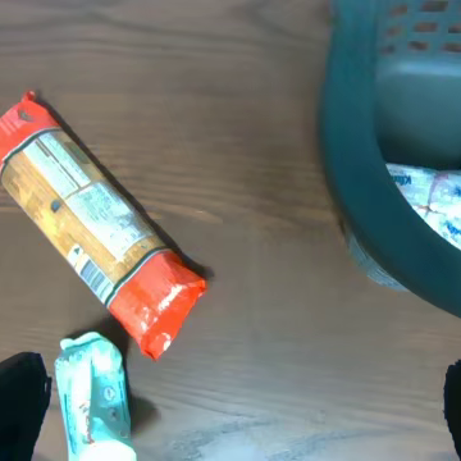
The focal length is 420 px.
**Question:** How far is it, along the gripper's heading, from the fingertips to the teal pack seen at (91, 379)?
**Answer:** Approx. 7.5 inches.

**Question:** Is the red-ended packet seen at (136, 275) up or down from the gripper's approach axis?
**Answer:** You'd move down.

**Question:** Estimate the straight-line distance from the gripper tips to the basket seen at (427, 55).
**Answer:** Distance is 16.2 inches.

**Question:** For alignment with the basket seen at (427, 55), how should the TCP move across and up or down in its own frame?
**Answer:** The alignment correction needed for the basket seen at (427, 55) in the gripper's own frame is 7.0 inches to the right and 1.9 inches up.

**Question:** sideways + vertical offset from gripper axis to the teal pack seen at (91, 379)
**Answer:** The gripper should go 5.2 inches to the left and 7.8 inches down.

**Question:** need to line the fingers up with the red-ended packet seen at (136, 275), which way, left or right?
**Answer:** That's left.

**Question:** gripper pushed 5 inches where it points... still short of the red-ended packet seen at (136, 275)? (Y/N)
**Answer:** Y

